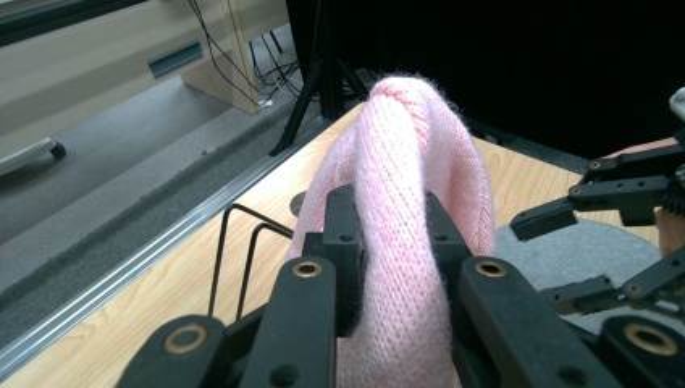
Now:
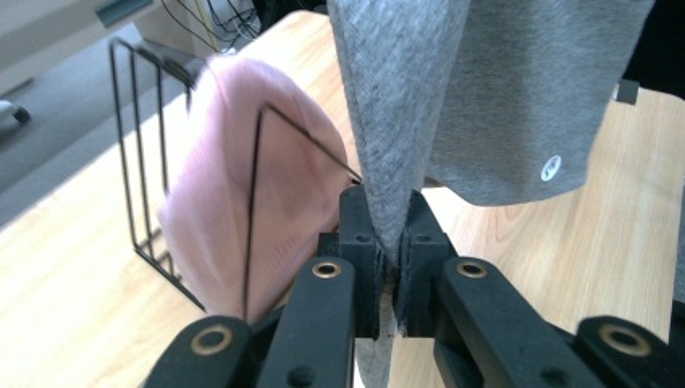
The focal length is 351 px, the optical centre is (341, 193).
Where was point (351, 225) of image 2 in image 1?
on the gripper
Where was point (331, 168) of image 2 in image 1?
hidden
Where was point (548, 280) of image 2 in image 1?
out of view
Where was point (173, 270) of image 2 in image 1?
out of view
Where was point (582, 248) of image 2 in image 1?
out of view
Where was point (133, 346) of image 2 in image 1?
out of view
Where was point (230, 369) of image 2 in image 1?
on the gripper
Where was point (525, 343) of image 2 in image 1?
on the gripper
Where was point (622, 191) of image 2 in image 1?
out of view
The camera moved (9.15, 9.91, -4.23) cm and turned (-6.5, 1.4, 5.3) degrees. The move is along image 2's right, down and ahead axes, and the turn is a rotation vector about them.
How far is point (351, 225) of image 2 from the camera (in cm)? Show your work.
Match in image 1: it moves with the camera, so can't triangulate
Depth ≈ 8.7 cm
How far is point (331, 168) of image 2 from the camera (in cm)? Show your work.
Match in image 1: hidden, so can't triangulate
Depth ≈ 28.3 cm
